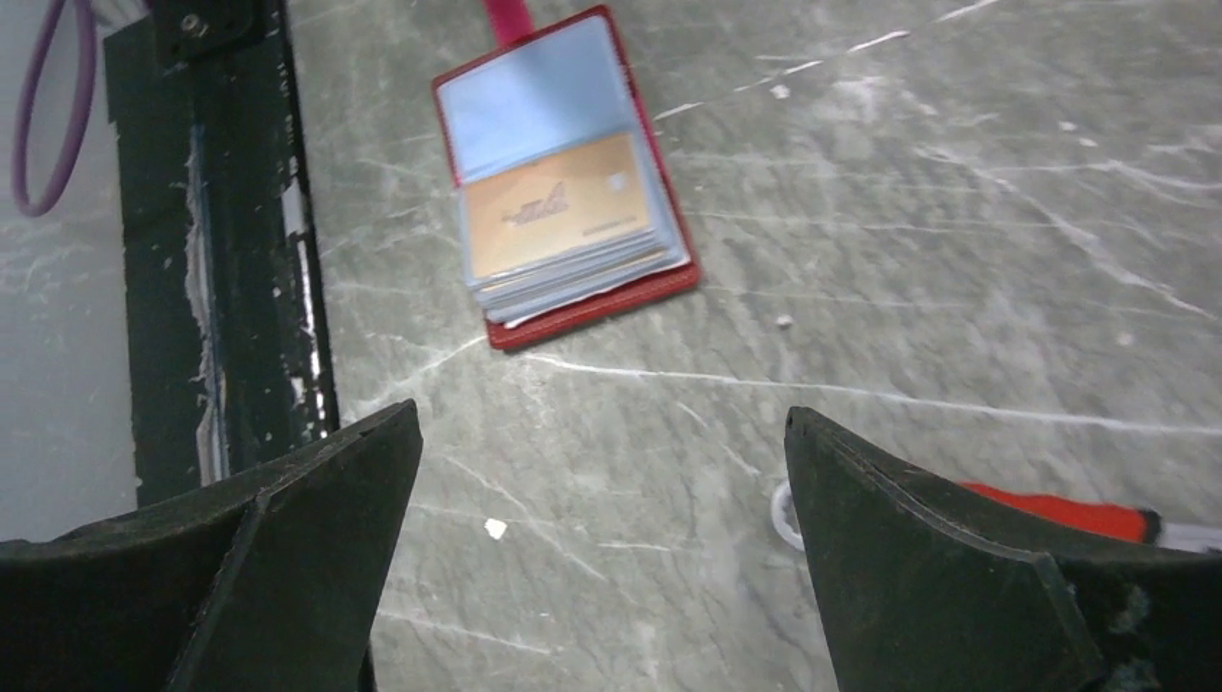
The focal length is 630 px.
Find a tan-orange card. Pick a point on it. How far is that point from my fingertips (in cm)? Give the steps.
Where the fingertips would meet: pixel (598, 422), depth ≈ 14.9 cm
Tan-orange card: pixel (558, 205), depth ≈ 29.0 cm
Forward = object depth - fingertip depth = 29.0 - 14.9 = 14.1 cm
Right of the fingertips ≈ -2.4 cm
Down from the fingertips ≈ -8.2 cm
Total distance = √(forward² + right² + down²) = √(14.1² + (-2.4)² + (-8.2)²) = 16.5 cm
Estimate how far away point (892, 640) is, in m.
0.090
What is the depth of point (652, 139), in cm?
30.5
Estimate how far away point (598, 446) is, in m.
0.284
